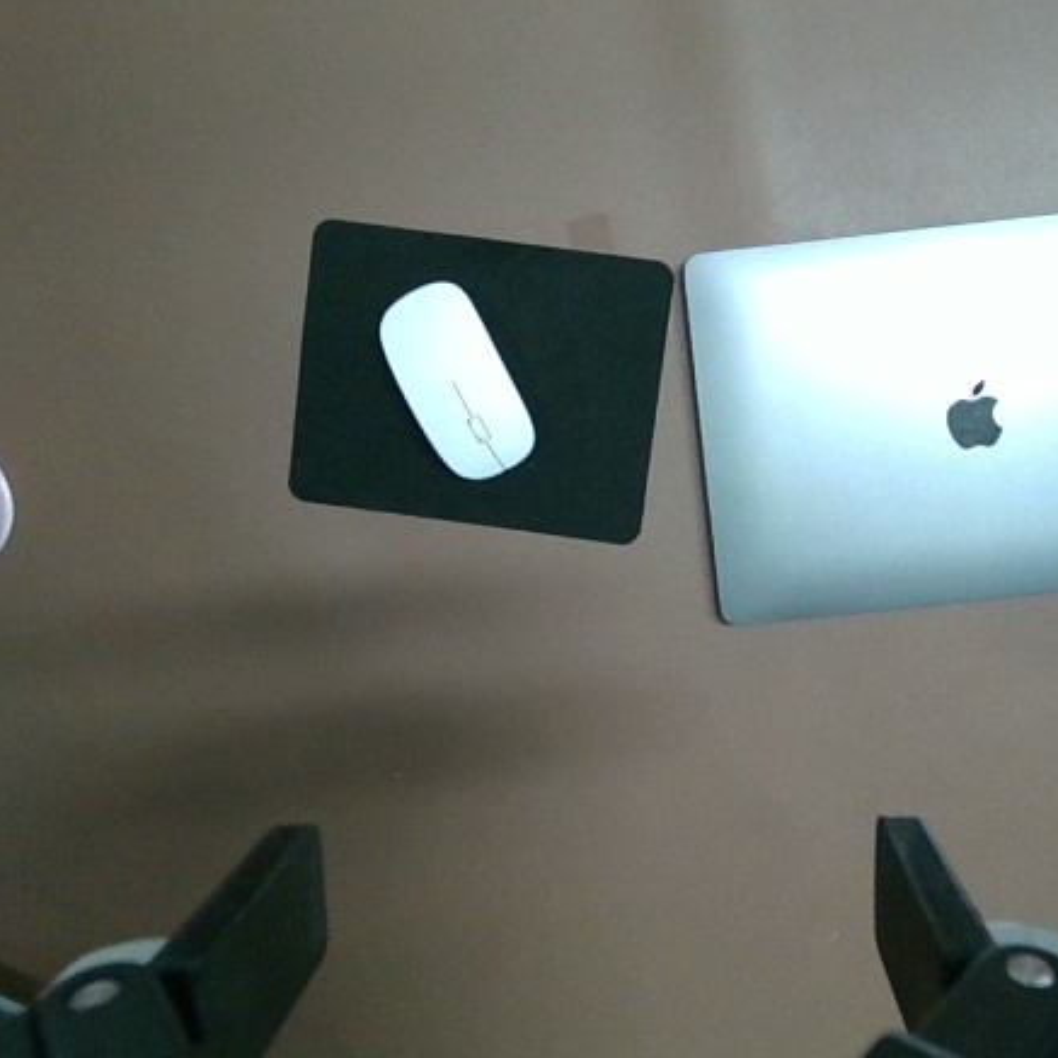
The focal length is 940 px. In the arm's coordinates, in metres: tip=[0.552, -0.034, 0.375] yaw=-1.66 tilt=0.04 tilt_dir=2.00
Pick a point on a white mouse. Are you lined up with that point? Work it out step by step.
White mouse: pixel (449, 369)
Where the gripper would land: (668, 524)
Error right in the picture ≈ -0.118 m
Error up in the picture ≈ 0.091 m
Picture right, in the arm's axes = (cos(yaw), sin(yaw)) = (cos(-1.66), sin(-1.66)) = (-0.089, -0.996)
Picture up, in the arm's axes = (-sin(yaw), cos(yaw)) = (0.996, -0.089)
Move = error right × picture right + error up × picture up = -0.118 × (-0.089, -0.996) + 0.091 × (0.996, -0.089) = (0.101, 0.109) m
New position = tip + move = (0.552, -0.034) + (0.101, 0.109) = (0.653, 0.075) m
Distance to move = √(0.101² + 0.109²) = 0.149 m
Lined up (within 0.02 m)? 0.149 ≥ 0.02, so no
